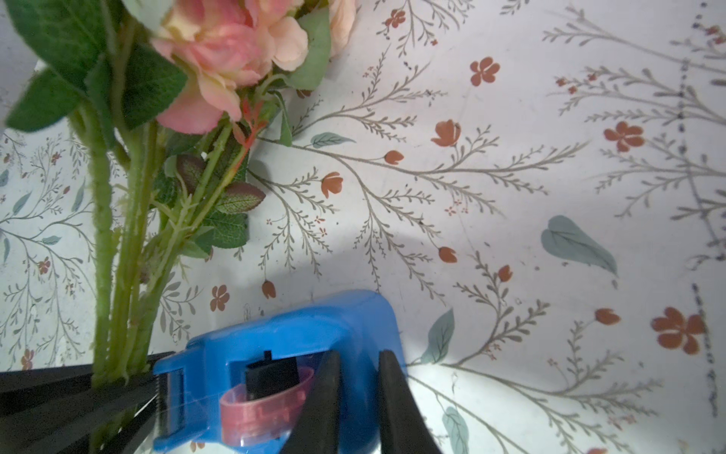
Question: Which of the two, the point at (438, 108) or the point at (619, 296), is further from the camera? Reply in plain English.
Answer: The point at (438, 108) is farther.

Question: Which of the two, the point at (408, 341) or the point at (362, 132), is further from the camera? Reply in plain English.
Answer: The point at (362, 132) is farther.

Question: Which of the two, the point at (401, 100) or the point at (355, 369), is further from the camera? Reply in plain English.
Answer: The point at (401, 100) is farther.

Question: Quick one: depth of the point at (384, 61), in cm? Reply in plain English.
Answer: Approximately 16.8 centimeters.

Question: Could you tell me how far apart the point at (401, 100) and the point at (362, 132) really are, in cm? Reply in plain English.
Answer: Estimated: 3.0 centimeters.

